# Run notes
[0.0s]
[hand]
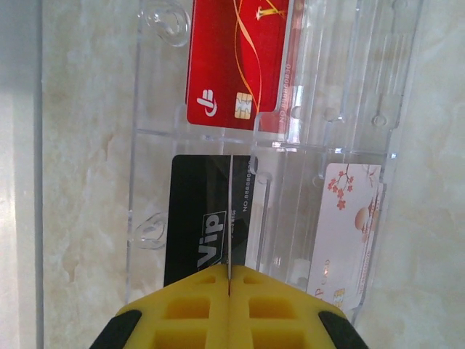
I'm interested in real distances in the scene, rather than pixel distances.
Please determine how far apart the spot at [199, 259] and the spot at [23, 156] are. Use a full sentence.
From the spot at [199, 259] to the spot at [23, 156] it is 327 mm.
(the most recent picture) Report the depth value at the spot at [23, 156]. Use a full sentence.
The spot at [23, 156] has a depth from the camera of 347 mm.
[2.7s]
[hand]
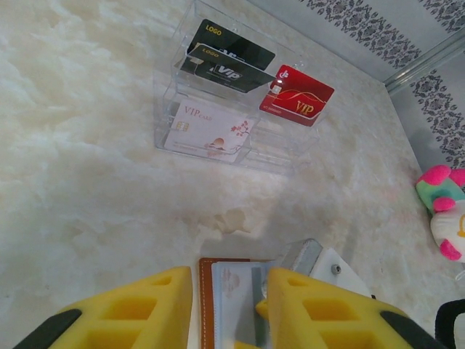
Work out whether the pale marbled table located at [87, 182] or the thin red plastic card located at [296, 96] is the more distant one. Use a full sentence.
Of the pair the pale marbled table located at [87, 182] and the thin red plastic card located at [296, 96], the one farther out is the thin red plastic card.
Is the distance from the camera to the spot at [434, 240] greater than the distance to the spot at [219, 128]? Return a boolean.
true
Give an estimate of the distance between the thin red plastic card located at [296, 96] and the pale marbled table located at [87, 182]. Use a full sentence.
The Euclidean distance from the thin red plastic card located at [296, 96] to the pale marbled table located at [87, 182] measures 241 mm.
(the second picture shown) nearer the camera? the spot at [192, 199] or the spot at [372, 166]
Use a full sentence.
The spot at [192, 199] and the spot at [372, 166] differ in depth, and the closer of them is the spot at [192, 199].
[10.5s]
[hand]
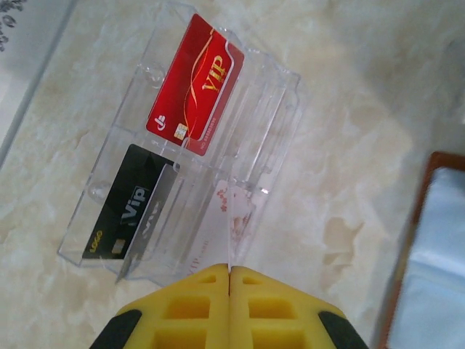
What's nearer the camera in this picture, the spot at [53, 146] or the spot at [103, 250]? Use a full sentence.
Of the spot at [103, 250] and the spot at [53, 146], the one nearer the lens is the spot at [103, 250].
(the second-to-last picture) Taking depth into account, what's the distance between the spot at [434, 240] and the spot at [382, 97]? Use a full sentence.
The Euclidean distance from the spot at [434, 240] to the spot at [382, 97] measures 381 mm.
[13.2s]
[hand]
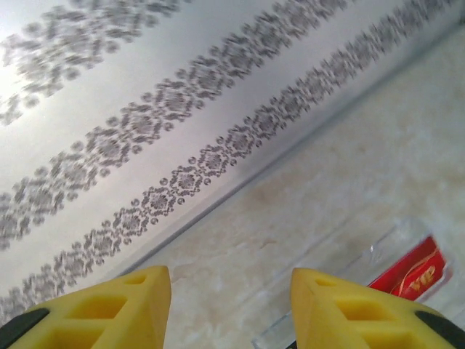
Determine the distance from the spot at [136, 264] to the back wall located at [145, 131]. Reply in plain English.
Straight-line distance, the spot at [136, 264] to the back wall located at [145, 131]: 253 mm.
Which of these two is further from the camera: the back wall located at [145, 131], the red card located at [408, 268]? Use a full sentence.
Of the back wall located at [145, 131] and the red card located at [408, 268], the one with the larger depth is the back wall.
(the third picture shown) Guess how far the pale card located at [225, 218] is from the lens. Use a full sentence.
The depth at the pale card located at [225, 218] is 232 mm.
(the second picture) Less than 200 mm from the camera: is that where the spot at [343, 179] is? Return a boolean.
false
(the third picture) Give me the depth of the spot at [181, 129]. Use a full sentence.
Looking through the camera, the spot at [181, 129] is about 214 mm away.
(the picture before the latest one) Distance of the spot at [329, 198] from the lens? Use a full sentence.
The distance between the lens and the spot at [329, 198] is 238 mm.
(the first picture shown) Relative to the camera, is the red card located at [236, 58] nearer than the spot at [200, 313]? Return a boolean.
false
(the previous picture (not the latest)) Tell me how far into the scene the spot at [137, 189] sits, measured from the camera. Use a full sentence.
The spot at [137, 189] lies at roughly 207 mm from the camera.
